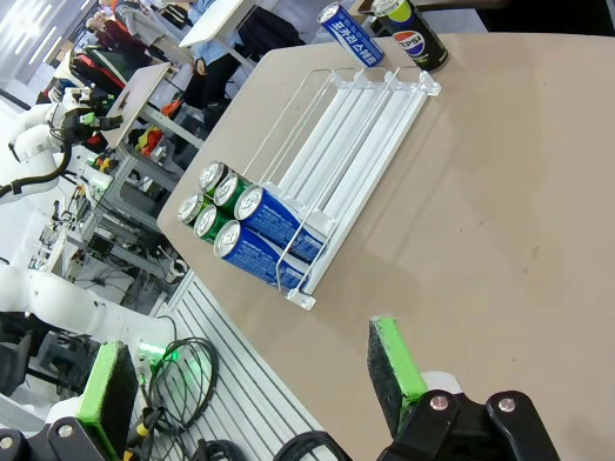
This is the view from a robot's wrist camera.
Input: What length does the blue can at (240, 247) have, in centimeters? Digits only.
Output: 12.8
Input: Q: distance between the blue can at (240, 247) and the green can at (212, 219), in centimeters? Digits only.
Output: 7.1
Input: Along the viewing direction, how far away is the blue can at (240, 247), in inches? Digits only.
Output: 20.5
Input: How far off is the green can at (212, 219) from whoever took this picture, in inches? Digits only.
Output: 22.4
